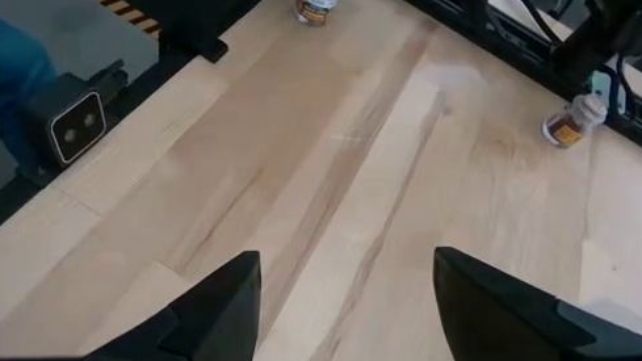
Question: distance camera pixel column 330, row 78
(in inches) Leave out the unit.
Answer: 17.3

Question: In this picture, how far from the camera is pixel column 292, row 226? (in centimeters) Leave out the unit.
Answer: 33.3

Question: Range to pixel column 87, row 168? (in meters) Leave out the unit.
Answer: 0.299

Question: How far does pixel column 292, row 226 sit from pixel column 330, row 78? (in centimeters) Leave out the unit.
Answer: 18.0

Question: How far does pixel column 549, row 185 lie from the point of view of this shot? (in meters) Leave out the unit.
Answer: 0.470

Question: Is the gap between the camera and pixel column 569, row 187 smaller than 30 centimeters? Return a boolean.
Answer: false

